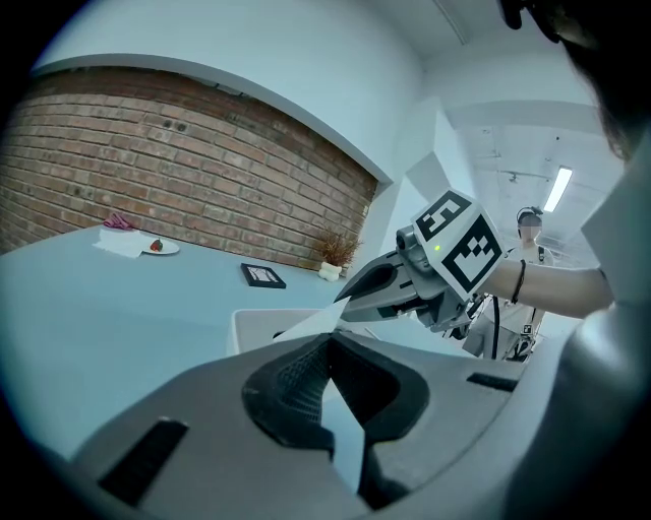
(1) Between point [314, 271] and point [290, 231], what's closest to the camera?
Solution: point [290, 231]
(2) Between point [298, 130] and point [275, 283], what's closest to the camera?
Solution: point [275, 283]
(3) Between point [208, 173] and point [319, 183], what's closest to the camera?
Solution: point [208, 173]
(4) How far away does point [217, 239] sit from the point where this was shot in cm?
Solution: 57.1
